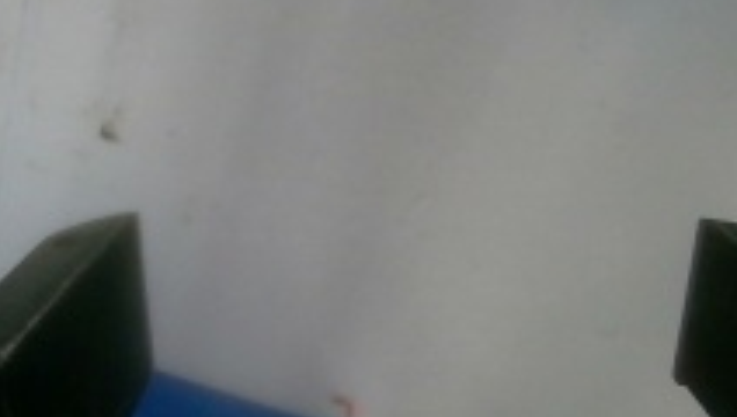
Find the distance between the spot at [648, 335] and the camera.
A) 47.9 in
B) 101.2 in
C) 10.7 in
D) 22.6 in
C
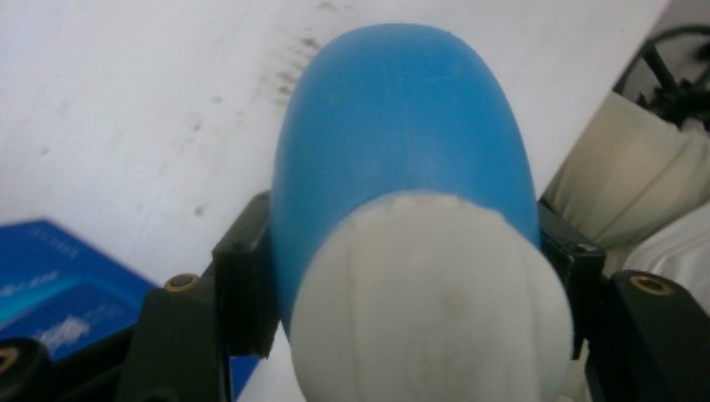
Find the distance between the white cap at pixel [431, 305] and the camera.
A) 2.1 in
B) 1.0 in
A
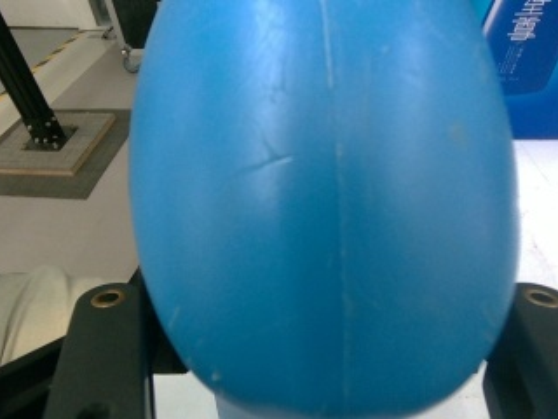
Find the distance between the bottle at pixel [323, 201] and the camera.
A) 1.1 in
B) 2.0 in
B
